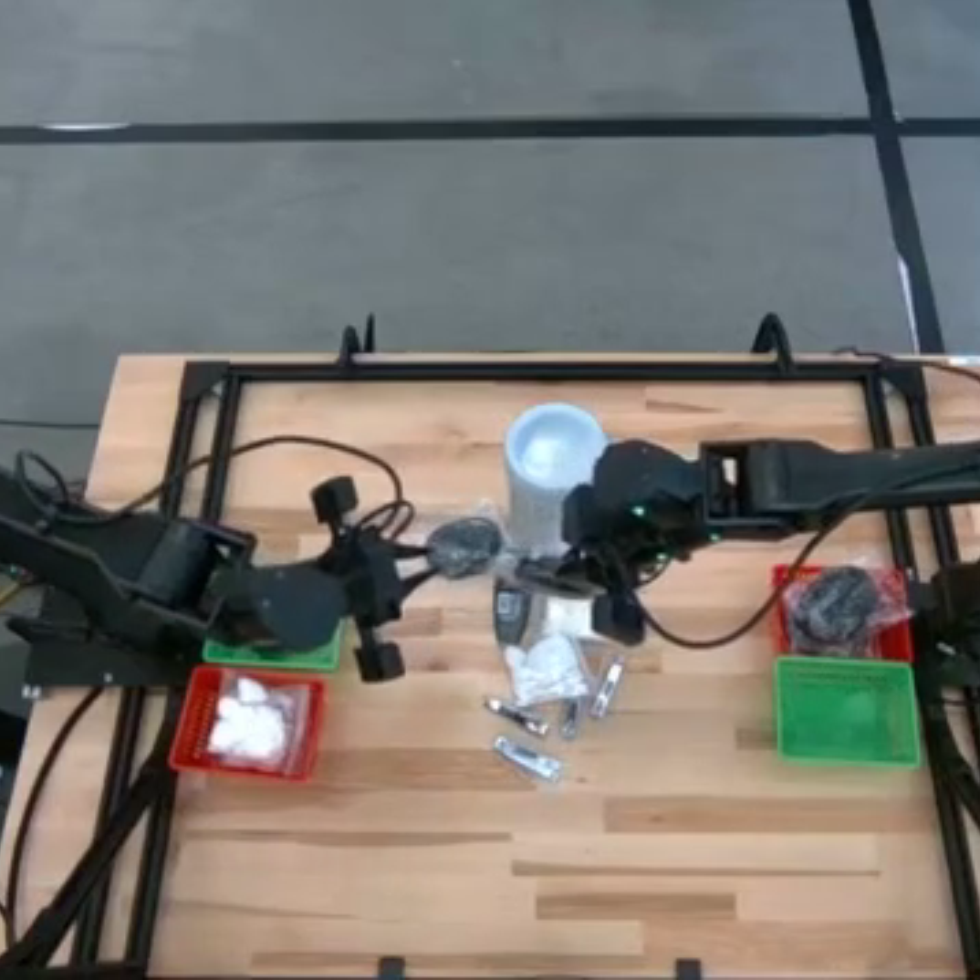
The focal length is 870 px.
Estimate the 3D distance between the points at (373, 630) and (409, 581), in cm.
5.4
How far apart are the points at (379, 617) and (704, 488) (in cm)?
29.7
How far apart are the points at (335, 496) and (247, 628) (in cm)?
15.0
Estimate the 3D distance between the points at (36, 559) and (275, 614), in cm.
33.4
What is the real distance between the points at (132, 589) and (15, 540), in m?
0.228
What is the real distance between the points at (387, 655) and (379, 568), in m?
0.090
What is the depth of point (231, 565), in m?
0.666
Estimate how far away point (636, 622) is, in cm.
77.3
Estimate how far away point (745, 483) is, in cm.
69.6
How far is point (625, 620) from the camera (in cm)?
76.5
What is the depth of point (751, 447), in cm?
70.3
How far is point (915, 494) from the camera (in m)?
0.665
